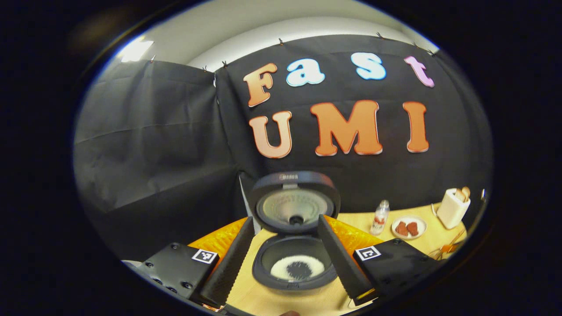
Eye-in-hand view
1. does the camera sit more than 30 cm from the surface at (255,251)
yes
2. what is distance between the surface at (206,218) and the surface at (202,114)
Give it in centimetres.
83.5 cm
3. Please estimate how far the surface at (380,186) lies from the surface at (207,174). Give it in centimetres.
105.4 cm
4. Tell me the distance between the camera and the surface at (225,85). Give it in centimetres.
95.3 cm
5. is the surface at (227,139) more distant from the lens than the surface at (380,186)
yes
